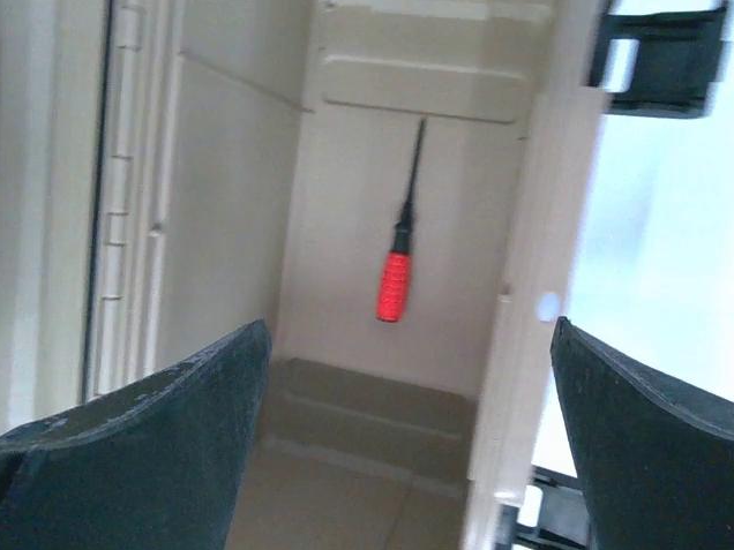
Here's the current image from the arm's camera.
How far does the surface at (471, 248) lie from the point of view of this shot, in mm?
About 402 mm.
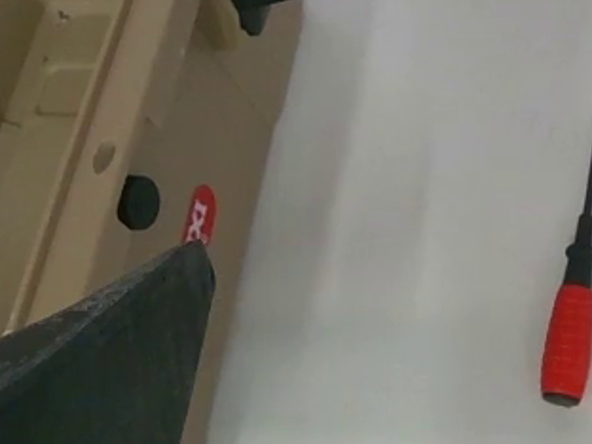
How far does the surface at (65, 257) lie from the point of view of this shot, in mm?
About 307 mm.
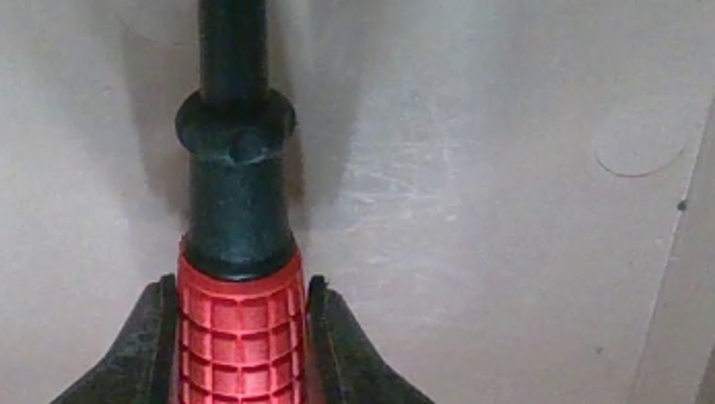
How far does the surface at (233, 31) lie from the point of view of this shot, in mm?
About 113 mm.
